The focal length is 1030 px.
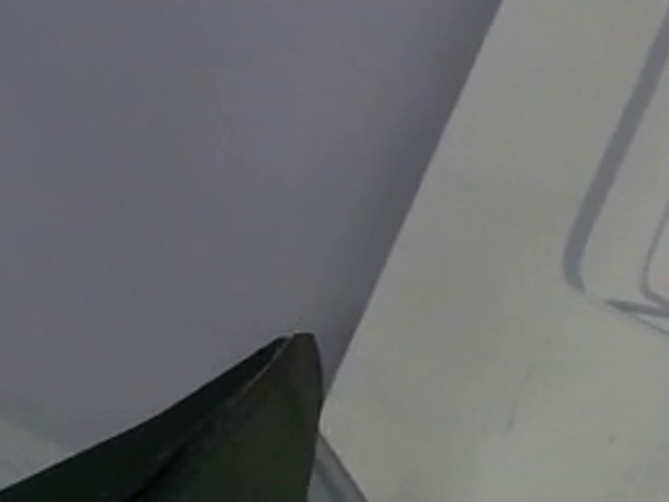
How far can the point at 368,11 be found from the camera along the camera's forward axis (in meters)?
0.837

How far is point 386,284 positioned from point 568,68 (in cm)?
24.1

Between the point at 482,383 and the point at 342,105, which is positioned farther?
the point at 342,105

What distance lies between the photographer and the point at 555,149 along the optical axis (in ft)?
2.183

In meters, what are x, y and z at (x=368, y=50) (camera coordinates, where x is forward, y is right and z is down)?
(0.845, 0.029, -0.164)

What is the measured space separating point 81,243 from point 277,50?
0.207 m

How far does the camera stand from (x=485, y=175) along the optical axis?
0.740 metres

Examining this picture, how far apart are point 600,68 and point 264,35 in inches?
11.30

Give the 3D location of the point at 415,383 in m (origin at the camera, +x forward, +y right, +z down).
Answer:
(0.733, 0.058, 0.094)

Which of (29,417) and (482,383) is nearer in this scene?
(482,383)

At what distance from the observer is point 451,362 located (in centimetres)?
69.5

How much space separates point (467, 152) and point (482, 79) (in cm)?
6.4

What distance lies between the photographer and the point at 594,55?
65.8 centimetres

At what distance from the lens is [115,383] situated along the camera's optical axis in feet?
2.815

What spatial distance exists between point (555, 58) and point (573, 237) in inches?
7.03

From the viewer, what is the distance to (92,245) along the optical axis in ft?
2.704

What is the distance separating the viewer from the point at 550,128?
2.222 ft

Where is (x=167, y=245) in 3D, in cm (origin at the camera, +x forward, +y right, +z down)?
(84.1, -12.6, -0.5)

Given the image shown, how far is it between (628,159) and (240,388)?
49.8cm

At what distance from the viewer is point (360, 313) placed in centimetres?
90.4
